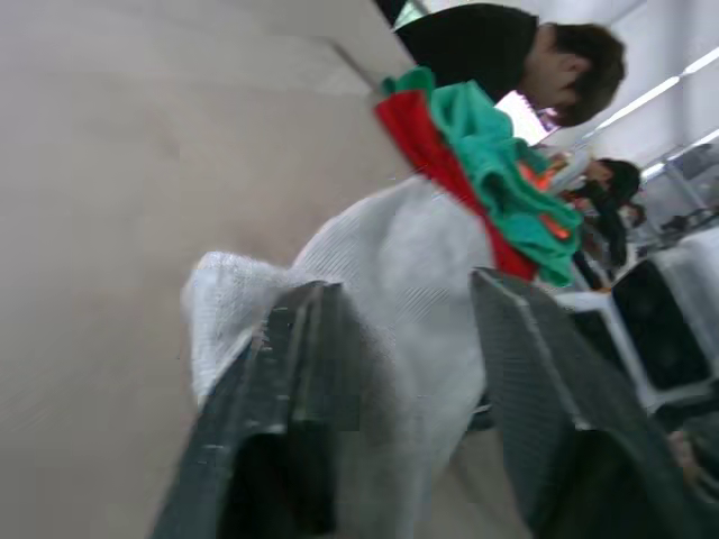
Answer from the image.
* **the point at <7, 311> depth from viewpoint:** 8.0 centimetres
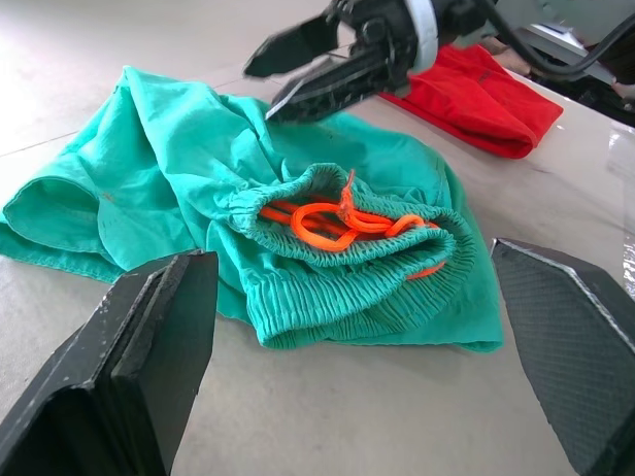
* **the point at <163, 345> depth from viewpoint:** 6.4 centimetres
